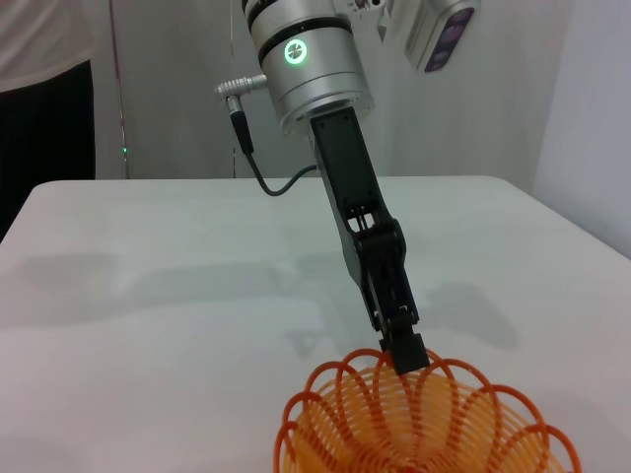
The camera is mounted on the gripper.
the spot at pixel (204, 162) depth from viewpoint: 2.191 metres
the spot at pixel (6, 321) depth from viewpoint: 0.452 metres
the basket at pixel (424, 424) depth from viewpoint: 0.315 metres
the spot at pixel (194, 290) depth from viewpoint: 0.516 metres
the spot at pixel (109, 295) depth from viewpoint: 0.498 metres
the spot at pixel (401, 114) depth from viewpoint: 1.583 metres
